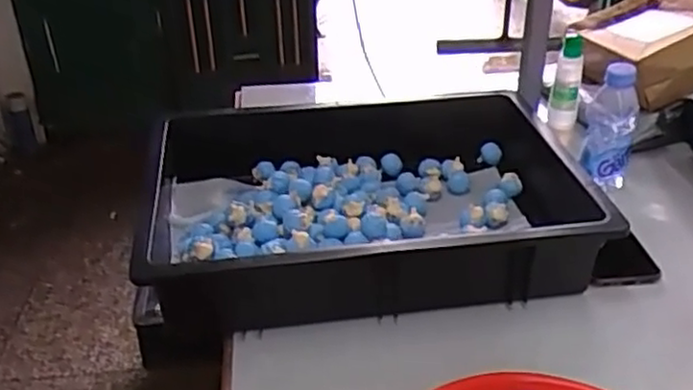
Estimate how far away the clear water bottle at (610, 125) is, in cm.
83.5
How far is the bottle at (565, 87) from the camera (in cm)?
97.9
